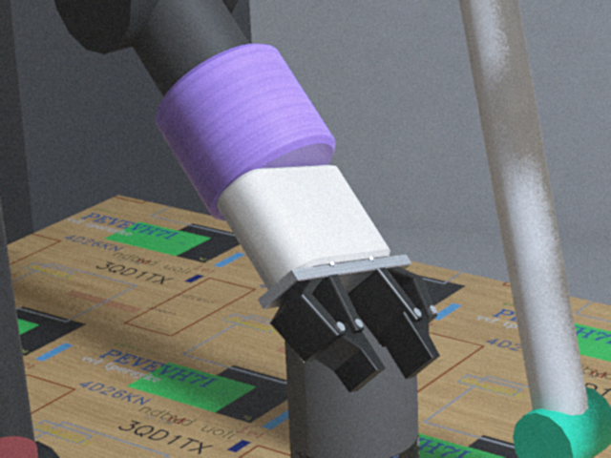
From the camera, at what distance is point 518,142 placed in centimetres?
129.3

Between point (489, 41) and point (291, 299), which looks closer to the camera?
point (291, 299)

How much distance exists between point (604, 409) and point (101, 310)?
0.682 metres

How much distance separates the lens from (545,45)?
13.469 feet

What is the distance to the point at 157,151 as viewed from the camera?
245.3 centimetres

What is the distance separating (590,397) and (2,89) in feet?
3.569

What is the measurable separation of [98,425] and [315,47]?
8.867ft

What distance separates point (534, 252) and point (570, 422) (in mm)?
125

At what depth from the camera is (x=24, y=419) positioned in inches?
45.92

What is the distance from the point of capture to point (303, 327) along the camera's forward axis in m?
0.847

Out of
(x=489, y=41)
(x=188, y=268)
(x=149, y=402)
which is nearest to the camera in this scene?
(x=489, y=41)

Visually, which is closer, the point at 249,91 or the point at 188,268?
the point at 249,91

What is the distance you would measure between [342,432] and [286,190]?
38.6cm

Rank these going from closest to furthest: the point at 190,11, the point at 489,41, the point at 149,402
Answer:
the point at 190,11 → the point at 489,41 → the point at 149,402

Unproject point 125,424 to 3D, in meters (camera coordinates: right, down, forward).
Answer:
(-0.158, 0.171, 1.654)

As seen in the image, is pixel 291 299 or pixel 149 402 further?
pixel 149 402

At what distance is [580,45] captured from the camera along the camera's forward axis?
13.384 feet

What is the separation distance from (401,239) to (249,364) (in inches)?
100.86

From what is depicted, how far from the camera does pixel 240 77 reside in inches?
35.09

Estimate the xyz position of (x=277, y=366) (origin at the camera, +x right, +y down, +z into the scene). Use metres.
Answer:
(-0.026, 0.128, 1.751)

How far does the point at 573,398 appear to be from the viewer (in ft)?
4.387

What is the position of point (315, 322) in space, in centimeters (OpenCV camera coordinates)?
(0.4, 4.2, 84.4)

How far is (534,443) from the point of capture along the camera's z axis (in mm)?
1346
